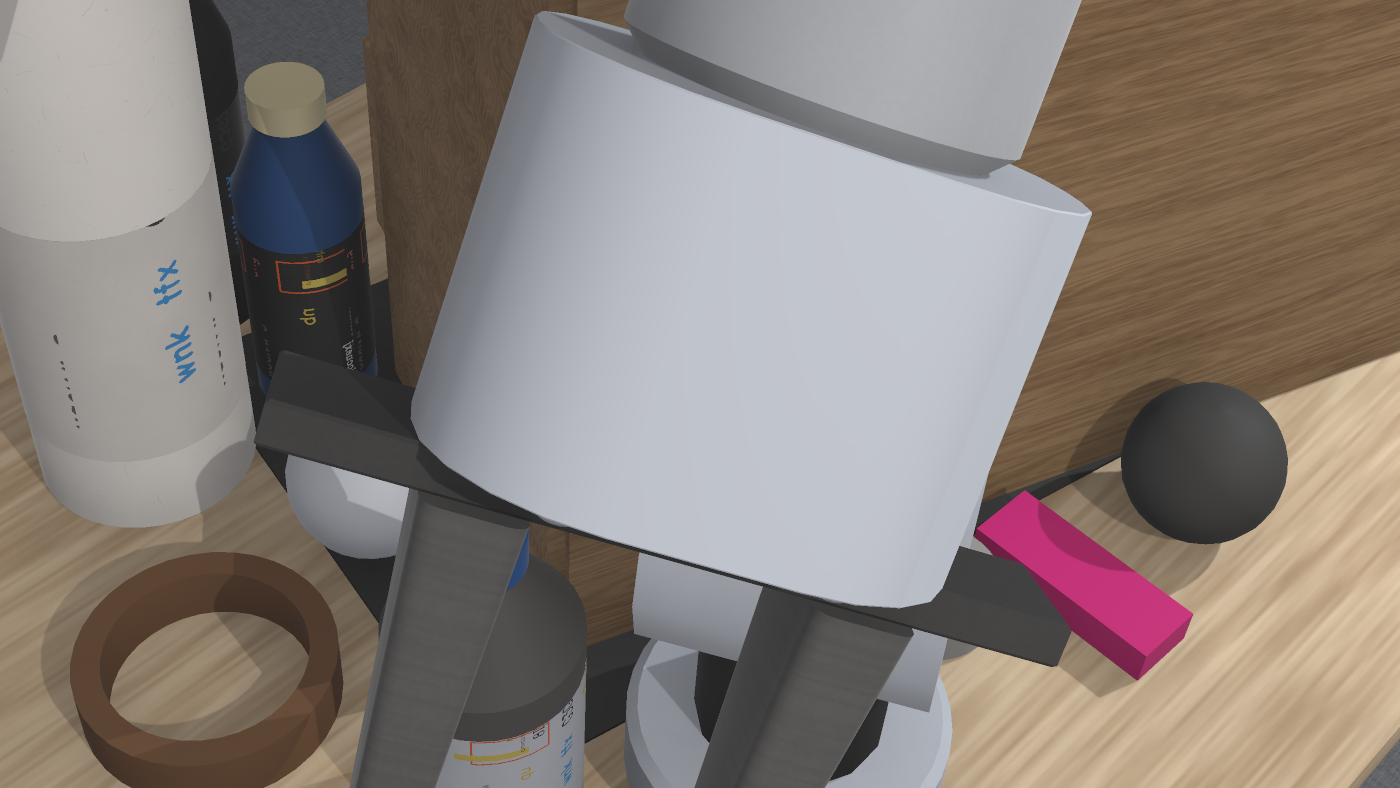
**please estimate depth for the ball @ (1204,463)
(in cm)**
~78 centimeters

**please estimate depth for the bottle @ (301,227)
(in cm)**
~77 centimeters

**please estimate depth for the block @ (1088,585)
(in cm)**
~79 centimeters

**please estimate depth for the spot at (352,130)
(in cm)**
~98 centimeters

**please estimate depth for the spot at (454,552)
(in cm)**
~23 centimeters

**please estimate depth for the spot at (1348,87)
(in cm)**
~75 centimeters

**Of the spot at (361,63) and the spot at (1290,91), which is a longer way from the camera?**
The spot at (361,63)

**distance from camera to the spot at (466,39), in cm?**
~63 centimeters

